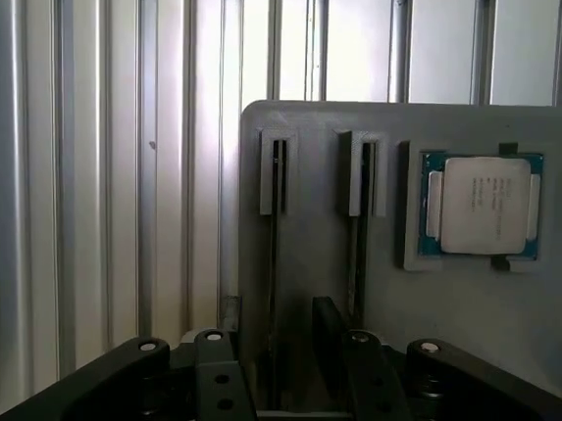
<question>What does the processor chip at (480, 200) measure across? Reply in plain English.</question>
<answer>I'd say 5 centimetres.</answer>
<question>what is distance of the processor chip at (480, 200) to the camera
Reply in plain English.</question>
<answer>About 17 centimetres from the camera.</answer>
